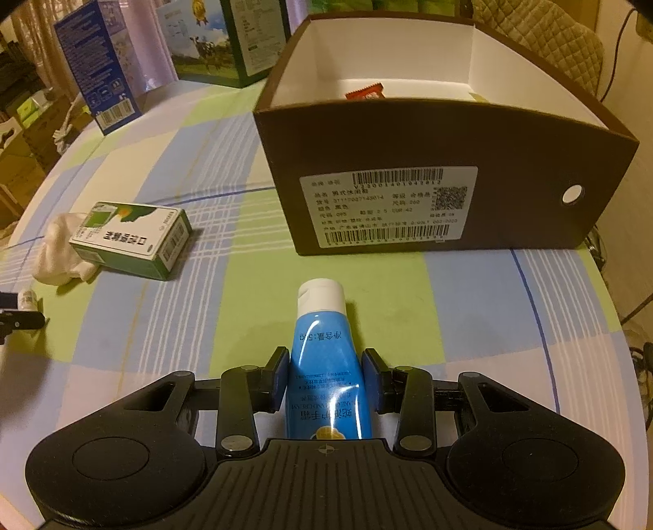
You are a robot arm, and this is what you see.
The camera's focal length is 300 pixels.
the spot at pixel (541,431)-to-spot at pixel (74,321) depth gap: 16.2 cm
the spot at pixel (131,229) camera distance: 21.7 cm
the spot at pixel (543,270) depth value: 19.5 cm
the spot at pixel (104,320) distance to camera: 21.2 cm
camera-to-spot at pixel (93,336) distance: 20.4 cm
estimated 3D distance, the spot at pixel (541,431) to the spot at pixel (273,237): 22.0 cm
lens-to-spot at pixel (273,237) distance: 23.9 cm
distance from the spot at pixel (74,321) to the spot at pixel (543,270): 40.9 cm
